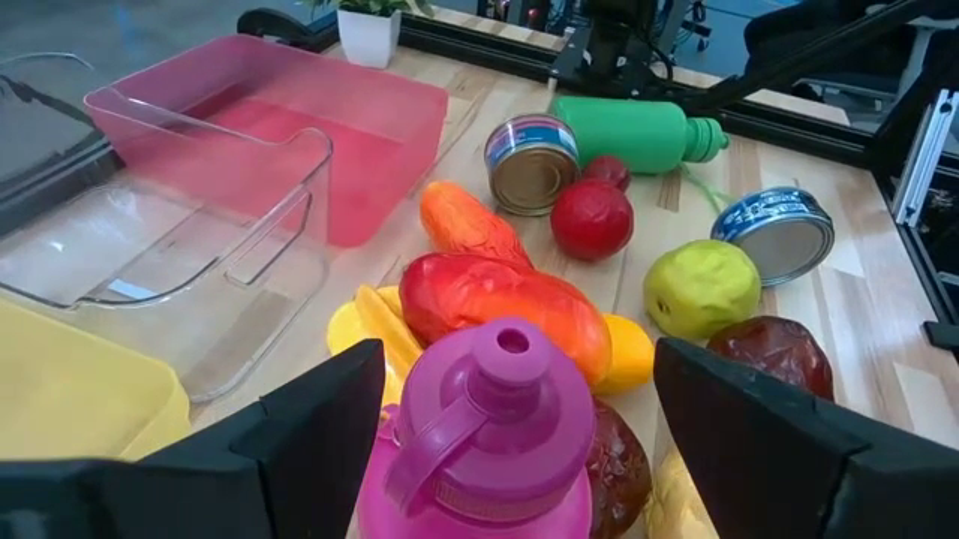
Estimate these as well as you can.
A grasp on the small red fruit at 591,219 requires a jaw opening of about 2.6 inches.
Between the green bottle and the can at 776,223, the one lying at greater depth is the green bottle.
